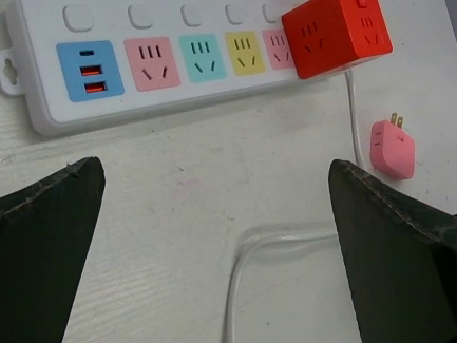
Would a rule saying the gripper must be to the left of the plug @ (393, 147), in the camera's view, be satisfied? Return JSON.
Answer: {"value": "yes"}
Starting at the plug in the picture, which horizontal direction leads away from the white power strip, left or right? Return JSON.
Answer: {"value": "right"}
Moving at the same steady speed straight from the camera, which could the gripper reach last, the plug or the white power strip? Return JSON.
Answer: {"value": "the plug"}
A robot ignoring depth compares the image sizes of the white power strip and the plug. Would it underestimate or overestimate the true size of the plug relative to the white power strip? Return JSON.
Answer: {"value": "underestimate"}
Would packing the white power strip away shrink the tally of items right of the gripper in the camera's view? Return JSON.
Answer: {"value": "no"}
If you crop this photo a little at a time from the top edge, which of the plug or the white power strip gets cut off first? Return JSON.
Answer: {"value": "the white power strip"}
